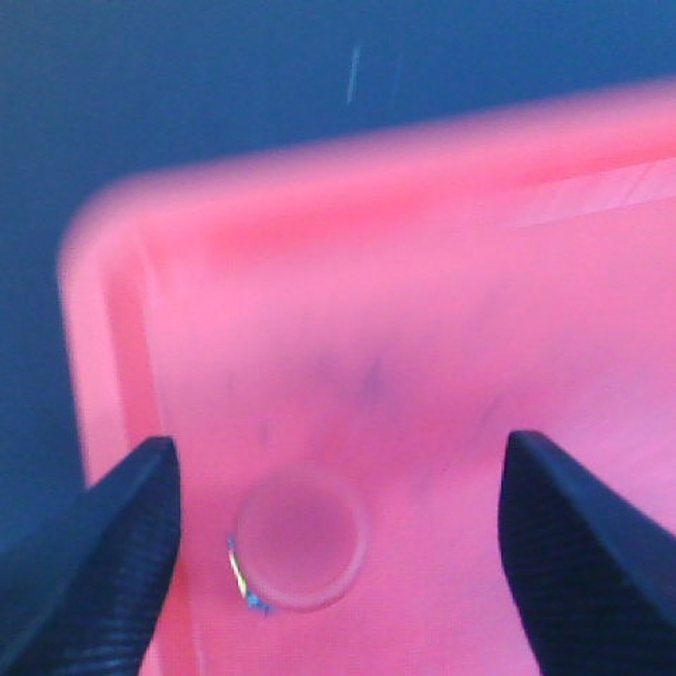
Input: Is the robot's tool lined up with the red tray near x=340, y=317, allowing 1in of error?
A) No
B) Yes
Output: A
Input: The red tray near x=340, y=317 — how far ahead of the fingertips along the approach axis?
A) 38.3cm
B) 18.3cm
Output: B
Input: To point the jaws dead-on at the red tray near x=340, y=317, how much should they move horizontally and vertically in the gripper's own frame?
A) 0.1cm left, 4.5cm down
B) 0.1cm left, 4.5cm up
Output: A
